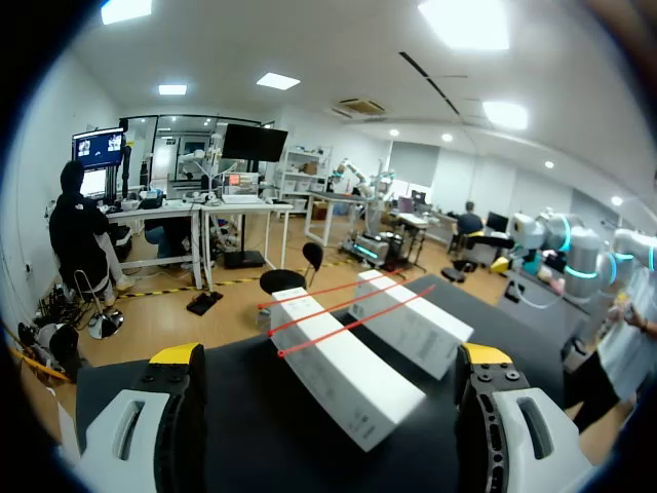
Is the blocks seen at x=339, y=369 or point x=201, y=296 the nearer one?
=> The blocks seen at x=339, y=369
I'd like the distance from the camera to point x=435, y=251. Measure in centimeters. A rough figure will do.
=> 419 centimeters
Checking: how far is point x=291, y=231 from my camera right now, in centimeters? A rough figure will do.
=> 371 centimeters
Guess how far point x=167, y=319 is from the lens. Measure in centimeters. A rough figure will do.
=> 121 centimeters
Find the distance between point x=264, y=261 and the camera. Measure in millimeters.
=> 2303 millimeters
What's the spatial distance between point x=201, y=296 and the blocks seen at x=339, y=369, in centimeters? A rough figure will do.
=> 173 centimeters
